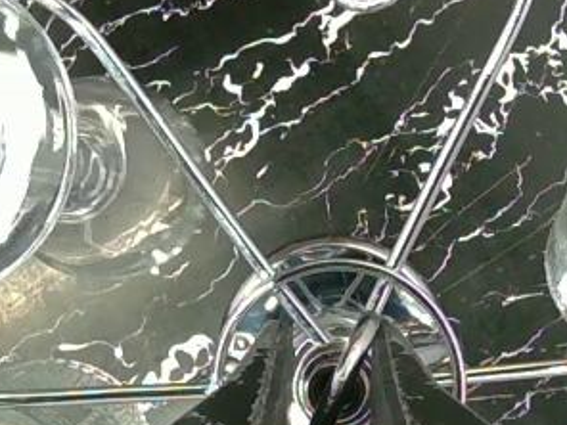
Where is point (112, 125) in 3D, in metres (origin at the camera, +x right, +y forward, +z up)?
(-0.114, 0.514, 0.058)

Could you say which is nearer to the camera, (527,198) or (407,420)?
(407,420)

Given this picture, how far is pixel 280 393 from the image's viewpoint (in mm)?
105

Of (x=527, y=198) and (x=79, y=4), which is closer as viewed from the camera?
(x=527, y=198)

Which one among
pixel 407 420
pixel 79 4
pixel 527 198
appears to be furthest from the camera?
pixel 79 4

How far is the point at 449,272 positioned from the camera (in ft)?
1.591

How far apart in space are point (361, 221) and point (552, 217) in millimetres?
127

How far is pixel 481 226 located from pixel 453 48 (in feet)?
0.403

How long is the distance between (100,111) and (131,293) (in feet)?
0.405

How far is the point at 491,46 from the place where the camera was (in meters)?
0.504

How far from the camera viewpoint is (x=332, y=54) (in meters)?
0.512

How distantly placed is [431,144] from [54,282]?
10.44 inches

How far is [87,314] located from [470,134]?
27.9 cm

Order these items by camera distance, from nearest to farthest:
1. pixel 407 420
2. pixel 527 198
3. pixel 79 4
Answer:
pixel 407 420
pixel 527 198
pixel 79 4

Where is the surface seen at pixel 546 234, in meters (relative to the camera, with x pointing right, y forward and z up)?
(0.174, 0.484, -0.015)

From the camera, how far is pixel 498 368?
0.467m

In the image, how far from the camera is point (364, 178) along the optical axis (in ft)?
1.634

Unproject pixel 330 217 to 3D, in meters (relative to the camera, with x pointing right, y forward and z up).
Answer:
(0.031, 0.496, -0.003)

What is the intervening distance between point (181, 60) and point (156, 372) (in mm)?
209

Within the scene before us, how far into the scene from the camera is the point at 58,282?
19.82 inches

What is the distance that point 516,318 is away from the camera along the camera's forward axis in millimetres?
477

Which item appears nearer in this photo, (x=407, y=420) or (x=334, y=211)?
(x=407, y=420)

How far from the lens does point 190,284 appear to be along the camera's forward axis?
49.7 cm
